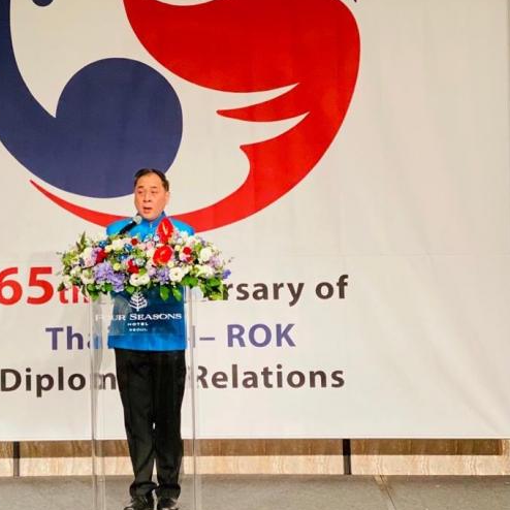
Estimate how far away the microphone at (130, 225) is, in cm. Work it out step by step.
Opposite edges: (120, 235), (141, 215)
Actual size parallel to the image plane ≈ 12.6 cm
Size in the image = √((141 − 120)² + (235 − 215)²) = 29 px
Focal length ≈ 950 px
Distance from the camera = focal length × actual size ÷ size in the image = 950 × 12.6 ÷ 29 = 412.8 cm
